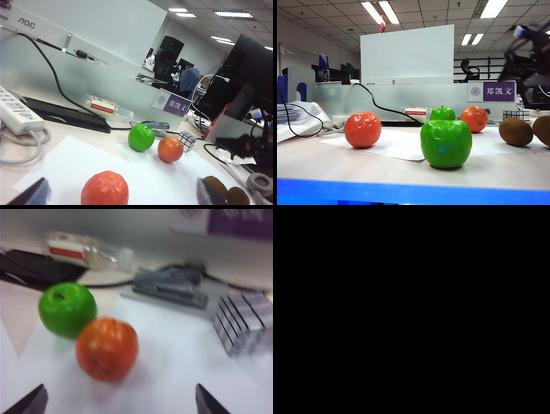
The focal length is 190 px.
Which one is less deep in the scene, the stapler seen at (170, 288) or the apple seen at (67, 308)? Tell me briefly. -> Closer: the apple
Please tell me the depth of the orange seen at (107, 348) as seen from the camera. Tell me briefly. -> 21.0 cm.
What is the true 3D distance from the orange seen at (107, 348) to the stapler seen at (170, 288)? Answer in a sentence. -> It comes to 17.8 cm.
